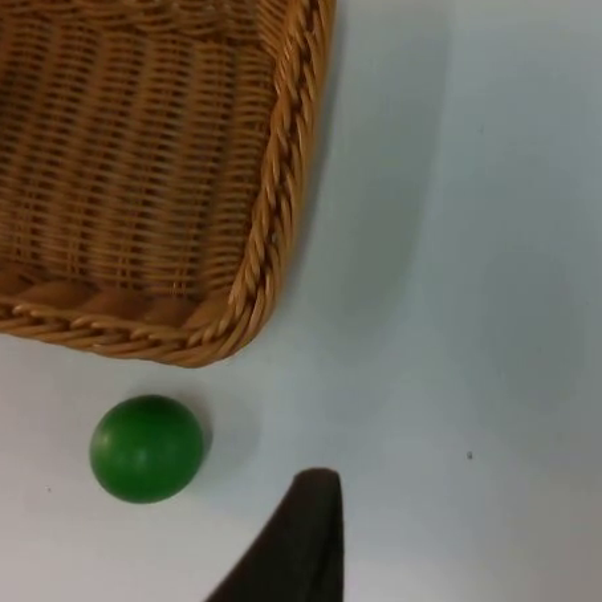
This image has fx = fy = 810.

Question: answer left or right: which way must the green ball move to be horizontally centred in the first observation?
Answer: right

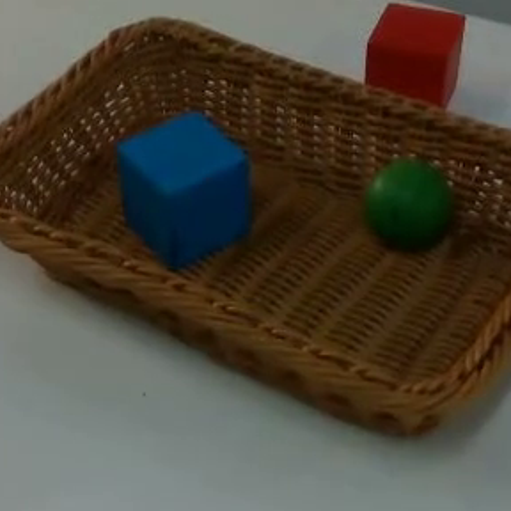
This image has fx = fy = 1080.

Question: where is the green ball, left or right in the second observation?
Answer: right

